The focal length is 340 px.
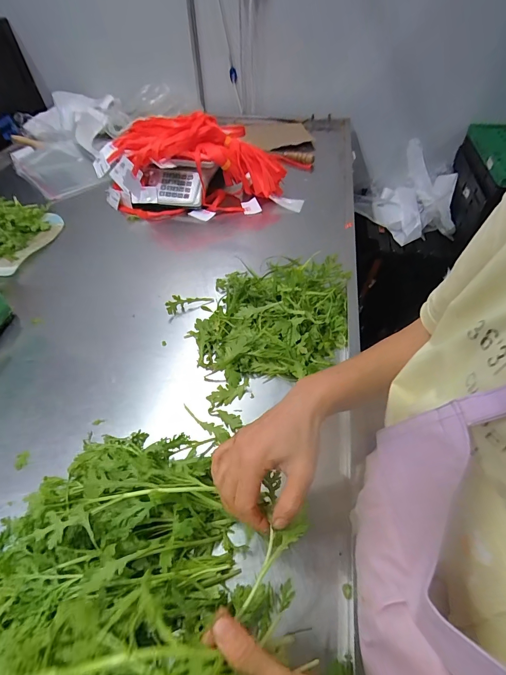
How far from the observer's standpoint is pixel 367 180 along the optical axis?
134.3 centimetres

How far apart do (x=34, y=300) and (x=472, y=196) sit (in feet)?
4.044

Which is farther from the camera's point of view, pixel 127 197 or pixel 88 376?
pixel 127 197

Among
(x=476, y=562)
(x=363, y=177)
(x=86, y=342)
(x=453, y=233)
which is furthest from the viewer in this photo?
(x=363, y=177)

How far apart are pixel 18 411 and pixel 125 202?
0.545 metres

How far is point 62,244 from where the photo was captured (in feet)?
2.460

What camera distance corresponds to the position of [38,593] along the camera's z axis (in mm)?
315

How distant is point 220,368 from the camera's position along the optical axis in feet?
1.762

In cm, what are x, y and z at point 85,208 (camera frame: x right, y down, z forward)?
(-40.1, -30.9, 82.2)

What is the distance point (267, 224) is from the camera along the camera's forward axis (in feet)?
2.847

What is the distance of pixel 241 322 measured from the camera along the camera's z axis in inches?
22.37

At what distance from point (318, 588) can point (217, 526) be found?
0.159 meters

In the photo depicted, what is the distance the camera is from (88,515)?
33.8cm

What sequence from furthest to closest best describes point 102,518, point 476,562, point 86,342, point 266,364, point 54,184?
point 54,184
point 86,342
point 266,364
point 102,518
point 476,562

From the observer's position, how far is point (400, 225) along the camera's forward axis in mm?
1147

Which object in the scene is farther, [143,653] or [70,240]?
[70,240]

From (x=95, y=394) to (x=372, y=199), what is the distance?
1136mm

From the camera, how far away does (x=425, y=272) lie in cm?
118.7

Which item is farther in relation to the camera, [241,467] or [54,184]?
[54,184]

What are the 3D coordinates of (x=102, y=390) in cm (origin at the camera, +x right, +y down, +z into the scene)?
(-23.0, 8.0, 52.2)

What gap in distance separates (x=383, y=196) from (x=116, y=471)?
4.037ft

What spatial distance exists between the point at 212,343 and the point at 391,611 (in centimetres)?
39.7

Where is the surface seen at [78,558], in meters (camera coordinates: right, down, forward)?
(-0.175, 0.221, 0.343)
